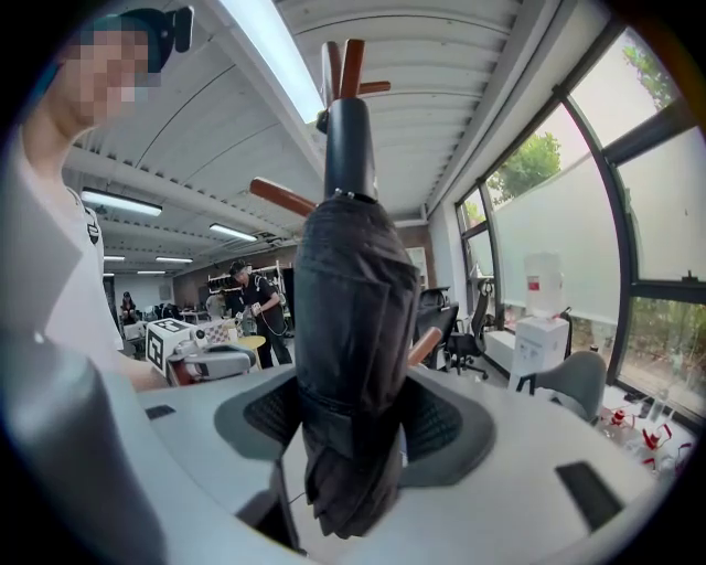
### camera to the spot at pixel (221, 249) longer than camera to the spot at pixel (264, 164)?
yes

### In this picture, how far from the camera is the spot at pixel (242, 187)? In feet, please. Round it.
7ft

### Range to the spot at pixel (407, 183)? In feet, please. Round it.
9ft

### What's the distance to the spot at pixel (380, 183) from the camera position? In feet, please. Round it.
9ft

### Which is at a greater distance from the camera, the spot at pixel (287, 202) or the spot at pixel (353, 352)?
the spot at pixel (287, 202)

